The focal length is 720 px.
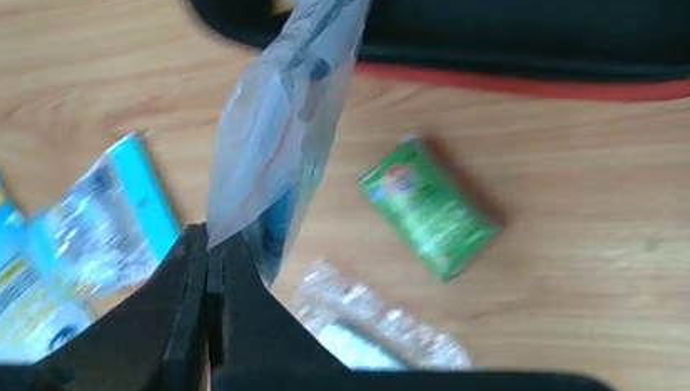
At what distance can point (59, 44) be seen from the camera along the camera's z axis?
42.7 centimetres

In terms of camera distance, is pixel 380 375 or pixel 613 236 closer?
pixel 380 375

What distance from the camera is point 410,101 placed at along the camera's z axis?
1.168ft

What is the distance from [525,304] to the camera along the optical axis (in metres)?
0.34

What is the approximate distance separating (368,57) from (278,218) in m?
0.15

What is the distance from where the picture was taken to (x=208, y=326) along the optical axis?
0.322ft

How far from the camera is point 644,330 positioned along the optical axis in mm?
329

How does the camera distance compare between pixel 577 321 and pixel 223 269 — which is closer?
pixel 223 269

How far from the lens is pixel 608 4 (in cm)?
32.2

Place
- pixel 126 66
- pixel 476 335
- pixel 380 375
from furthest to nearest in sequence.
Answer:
pixel 126 66
pixel 476 335
pixel 380 375

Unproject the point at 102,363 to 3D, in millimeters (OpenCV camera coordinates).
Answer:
(-26, 18, 76)

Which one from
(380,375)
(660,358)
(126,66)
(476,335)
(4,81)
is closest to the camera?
(380,375)

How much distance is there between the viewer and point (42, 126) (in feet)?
1.43

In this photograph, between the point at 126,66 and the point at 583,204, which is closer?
the point at 583,204

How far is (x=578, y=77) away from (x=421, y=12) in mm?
117

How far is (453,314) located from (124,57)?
0.23 metres

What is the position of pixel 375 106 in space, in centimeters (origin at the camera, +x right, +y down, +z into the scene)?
(1.4, -4.5, 36.2)

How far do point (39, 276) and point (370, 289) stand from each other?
209 millimetres

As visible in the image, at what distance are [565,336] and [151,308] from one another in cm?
27.7

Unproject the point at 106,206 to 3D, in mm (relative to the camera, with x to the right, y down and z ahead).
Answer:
(-139, 6, 404)

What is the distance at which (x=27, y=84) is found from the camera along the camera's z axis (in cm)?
43.7

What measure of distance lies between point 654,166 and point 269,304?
0.27 m

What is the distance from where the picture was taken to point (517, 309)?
0.35 meters
